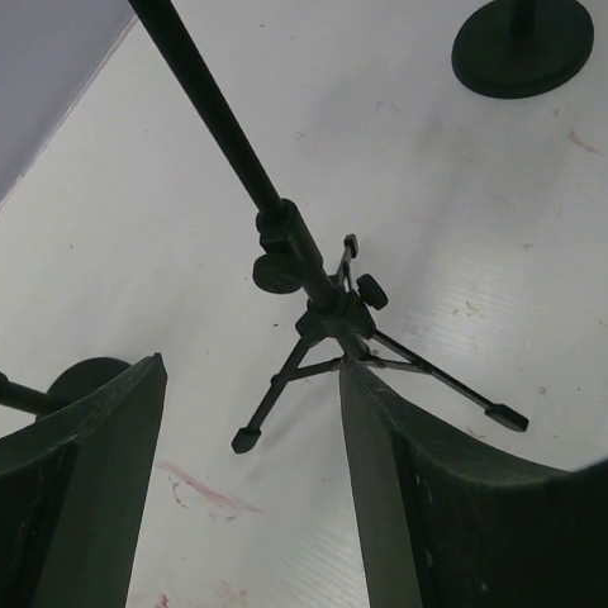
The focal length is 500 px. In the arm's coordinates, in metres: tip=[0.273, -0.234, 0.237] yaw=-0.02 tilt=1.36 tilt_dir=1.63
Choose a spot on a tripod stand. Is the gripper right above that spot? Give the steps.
Tripod stand: at (290, 265)
Where the gripper would land: (375, 478)
Gap right in the image: about -0.003 m
Gap up in the image: about 0.070 m
Image right, in the arm's axes = (cos(yaw), sin(yaw)) = (cos(-0.02), sin(-0.02)) = (1.000, -0.020)
Image up, in the arm's axes = (-sin(yaw), cos(yaw)) = (0.020, 1.000)
Move = gap right * image right + gap up * image up = -0.003 * (1.000, -0.020) + 0.070 * (0.020, 1.000) = (-0.002, 0.070) m
New position = tip + move = (0.273, -0.234) + (-0.002, 0.070) = (0.271, -0.164) m
Length of the move = sqrt((-0.002)^2 + 0.070^2) = 0.070 m
Lined up (within 0.02 m)? 0.070 >= 0.02, so no
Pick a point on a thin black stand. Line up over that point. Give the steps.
Thin black stand: at (521, 47)
Where the gripper would land: (375, 478)
Gap right in the image: about 0.160 m
Gap up in the image: about 0.335 m
Image right, in the arm's axes = (cos(yaw), sin(yaw)) = (cos(-0.02), sin(-0.02)) = (1.000, -0.020)
Image up, in the arm's axes = (-sin(yaw), cos(yaw)) = (0.020, 1.000)
Move = gap right * image right + gap up * image up = 0.160 * (1.000, -0.020) + 0.335 * (0.020, 1.000) = (0.167, 0.332) m
New position = tip + move = (0.273, -0.234) + (0.167, 0.332) = (0.440, 0.098) m
Length of the move = sqrt(0.167^2 + 0.332^2) = 0.372 m
Already lined up (within 0.02 m)? 0.372 >= 0.02, so no
